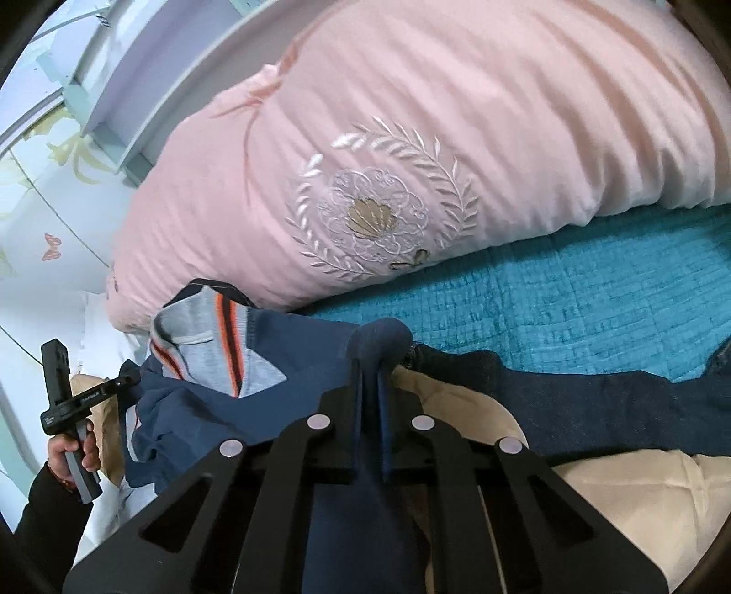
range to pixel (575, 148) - 10.1 cm
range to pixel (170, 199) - 22.9 cm
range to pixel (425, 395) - 14.2 cm
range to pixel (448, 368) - 15.0 cm
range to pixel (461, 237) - 16.4 cm
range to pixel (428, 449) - 7.0 cm
